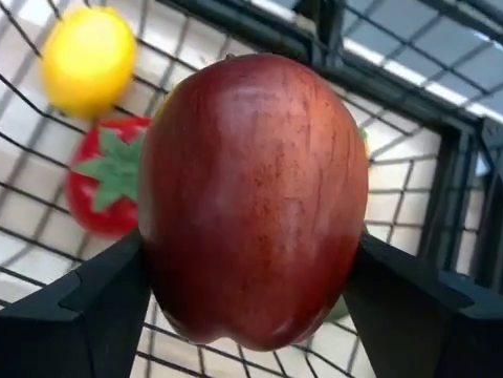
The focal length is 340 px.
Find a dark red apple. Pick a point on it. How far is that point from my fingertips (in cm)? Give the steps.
Where the fingertips would meet: at (253, 245), depth ~ 10.9 cm
Dark red apple: at (254, 180), depth ~ 7.1 cm
Forward = object depth - fingertip depth = 7.1 - 10.9 = -3.8 cm
Right of the fingertips ~ -0.4 cm
Down from the fingertips ~ -2.0 cm
Distance = sqrt(forward**2 + right**2 + down**2) = sqrt((-3.8)**2 + (-0.4)**2 + (-2.0)**2) = 4.3 cm
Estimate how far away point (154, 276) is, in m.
0.087
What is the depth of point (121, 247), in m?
0.088
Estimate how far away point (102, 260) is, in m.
0.079
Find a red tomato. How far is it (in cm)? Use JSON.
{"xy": [111, 224], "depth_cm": 17.0}
